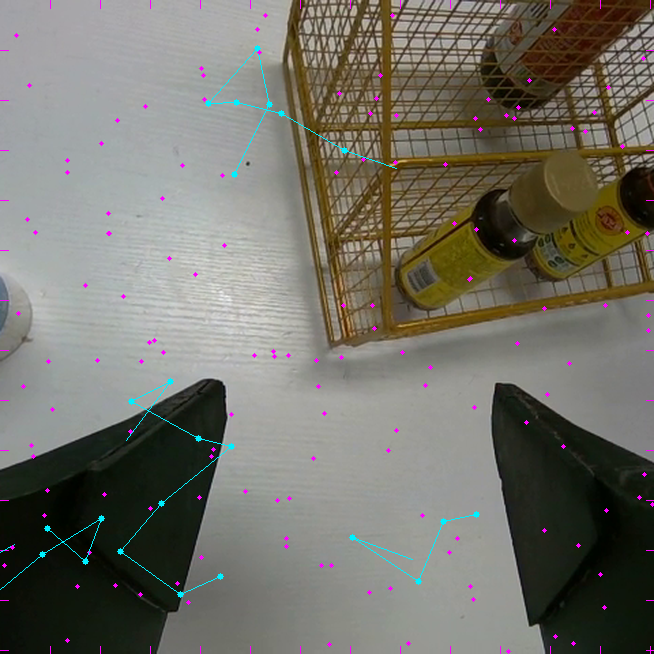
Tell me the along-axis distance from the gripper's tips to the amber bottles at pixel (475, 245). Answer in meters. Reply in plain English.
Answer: The approach depth from the fingertips to the amber bottles at pixel (475, 245) is about 0.127 m.
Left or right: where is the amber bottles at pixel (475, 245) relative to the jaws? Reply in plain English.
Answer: To reach the amber bottles at pixel (475, 245), the hand has to go right.
